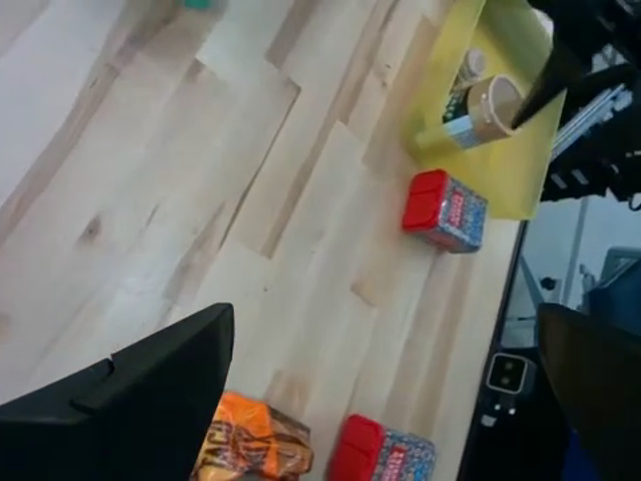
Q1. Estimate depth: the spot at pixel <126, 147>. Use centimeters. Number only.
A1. 31.4

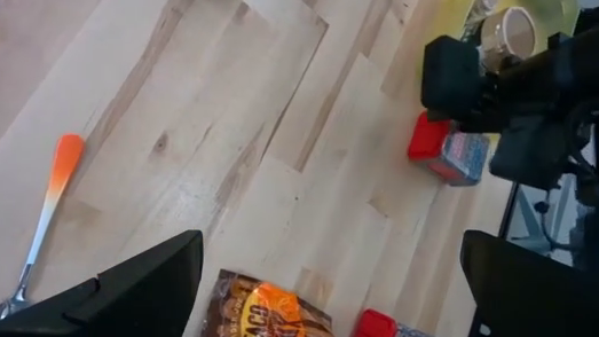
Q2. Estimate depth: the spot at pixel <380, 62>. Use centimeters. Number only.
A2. 42.8

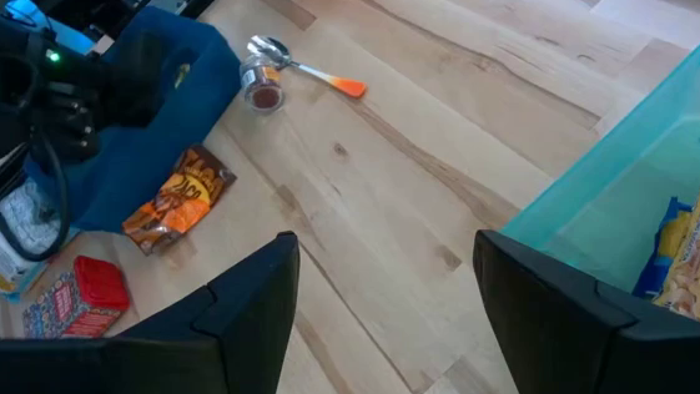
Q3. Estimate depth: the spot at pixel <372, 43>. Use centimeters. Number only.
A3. 41.3

